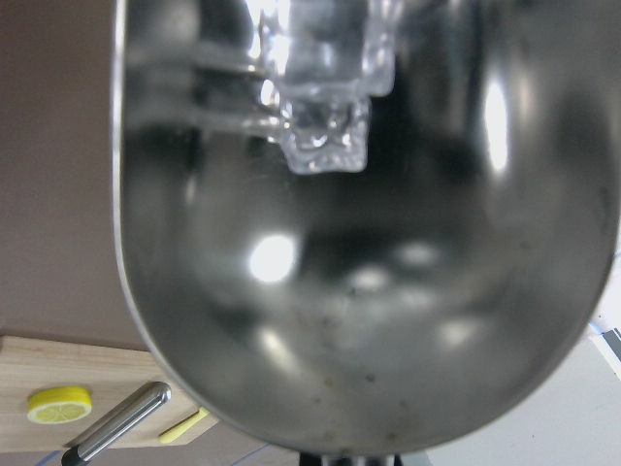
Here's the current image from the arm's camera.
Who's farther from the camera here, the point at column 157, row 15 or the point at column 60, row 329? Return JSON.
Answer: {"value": "point at column 60, row 329"}
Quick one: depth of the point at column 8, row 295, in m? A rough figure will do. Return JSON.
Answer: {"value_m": 0.35}
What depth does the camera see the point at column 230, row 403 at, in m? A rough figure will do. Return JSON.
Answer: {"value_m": 0.16}
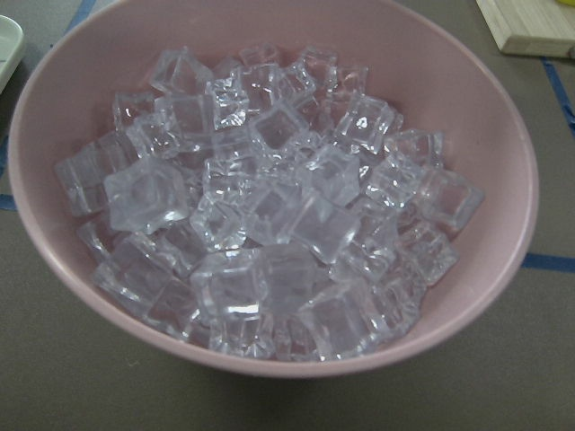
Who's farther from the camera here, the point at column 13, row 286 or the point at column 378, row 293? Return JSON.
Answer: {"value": "point at column 13, row 286"}
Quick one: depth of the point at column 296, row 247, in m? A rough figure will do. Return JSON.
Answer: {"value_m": 0.17}
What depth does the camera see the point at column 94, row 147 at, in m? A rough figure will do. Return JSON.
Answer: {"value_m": 0.18}
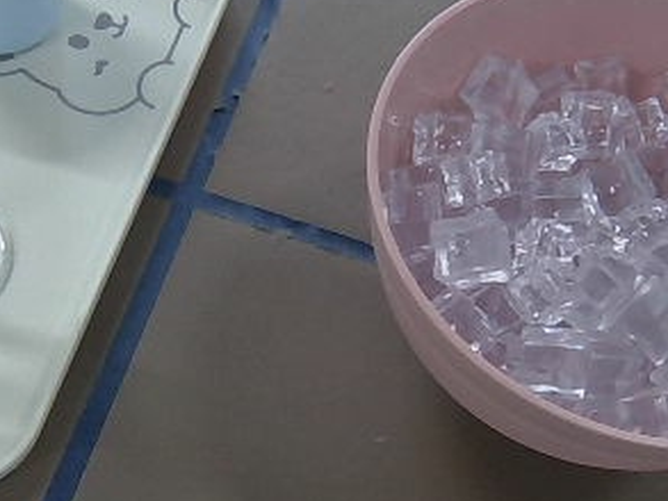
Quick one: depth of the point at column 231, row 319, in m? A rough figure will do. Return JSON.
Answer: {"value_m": 0.43}
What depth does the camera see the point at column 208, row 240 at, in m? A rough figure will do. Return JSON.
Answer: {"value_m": 0.45}
